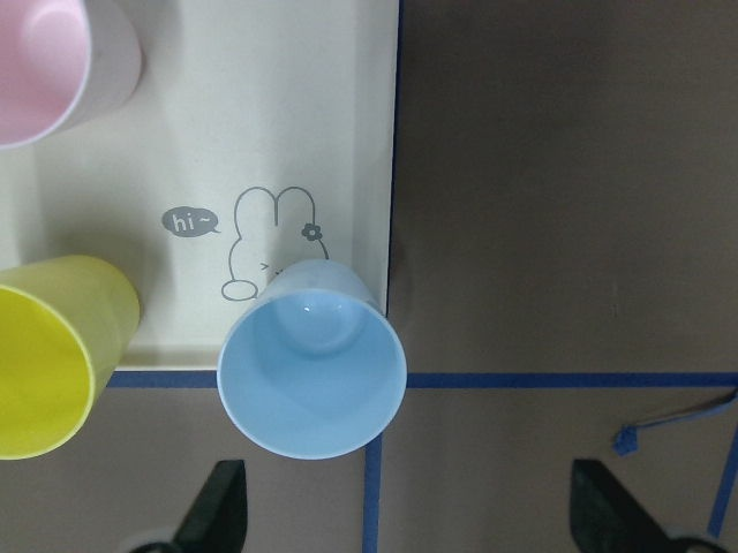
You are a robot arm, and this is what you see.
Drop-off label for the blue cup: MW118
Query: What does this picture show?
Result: It shows a robot gripper's view of pink, yellow and blue cups at a white tray on a grey-brown surface with blue tape lines.
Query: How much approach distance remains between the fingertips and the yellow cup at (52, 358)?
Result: 102mm
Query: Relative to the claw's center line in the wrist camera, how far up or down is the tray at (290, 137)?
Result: 115mm up
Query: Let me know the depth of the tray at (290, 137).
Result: 268mm
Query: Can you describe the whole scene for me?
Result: Three plastic cups, one pink, one yellow and one light blue, are on or over a white tray with a cartoon bunny printed on it. The tray sits on a grey-brown surface marked with lines of blue tape. Two dark gripper fingers show at the bottom edge of the photo.
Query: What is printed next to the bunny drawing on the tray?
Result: A grey speech bubble saying "hi ~" is next to the bunny.
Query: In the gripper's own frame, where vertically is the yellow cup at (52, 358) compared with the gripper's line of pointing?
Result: 6mm up
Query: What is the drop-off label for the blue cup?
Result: The drop-off label for the blue cup is MW118.
